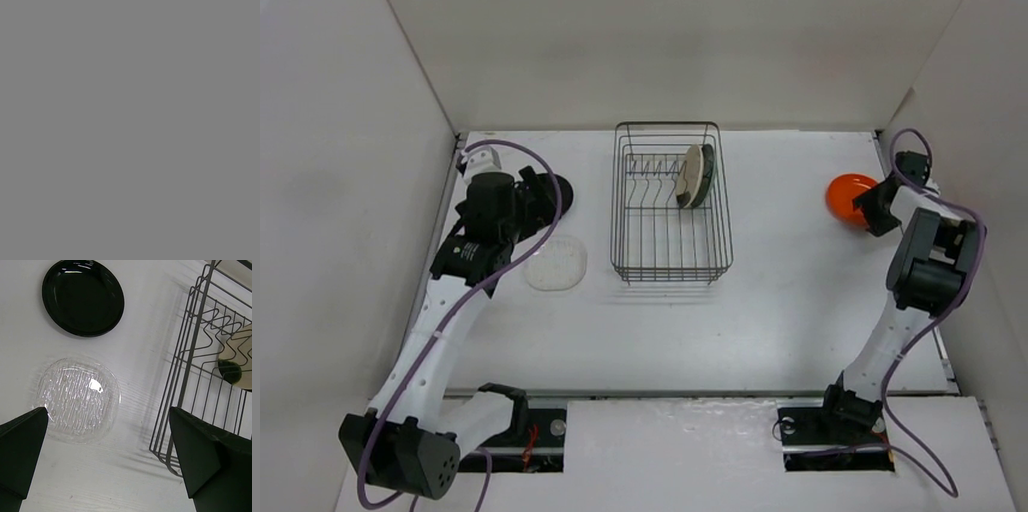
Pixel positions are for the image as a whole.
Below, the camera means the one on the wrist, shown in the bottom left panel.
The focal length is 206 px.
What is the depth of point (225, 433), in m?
0.094
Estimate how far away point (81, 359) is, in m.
0.373
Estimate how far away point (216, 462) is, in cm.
8.2
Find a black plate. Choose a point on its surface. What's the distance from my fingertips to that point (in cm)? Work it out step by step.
Where the fingertips would meet: pixel (106, 411), depth ≈ 14.9 cm
Black plate: pixel (83, 297), depth ≈ 37.6 cm
Ahead = object depth - fingertip depth = 37.6 - 14.9 = 22.7 cm
Right of the fingertips ≈ -5.2 cm
Down from the fingertips ≈ -18.5 cm
Distance = √(ahead² + right² + down²) = √(22.7² + (-5.2)² + (-18.5)²) = 29.7 cm
